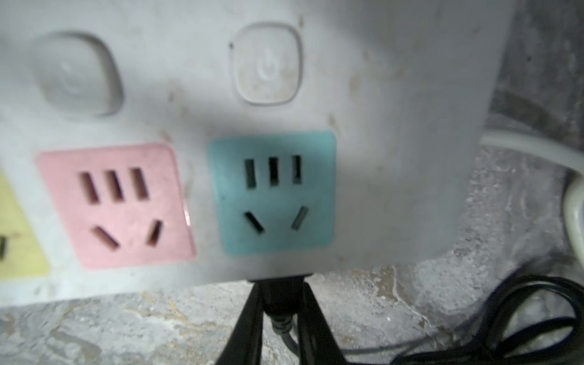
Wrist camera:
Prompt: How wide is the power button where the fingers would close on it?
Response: The real width of the power button is roughly 2 cm.

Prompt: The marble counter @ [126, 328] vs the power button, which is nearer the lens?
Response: Between the marble counter and the power button, the one that comes first in depth is the power button.

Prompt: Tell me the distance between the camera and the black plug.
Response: In this image, the depth of the black plug is roughly 8 cm.

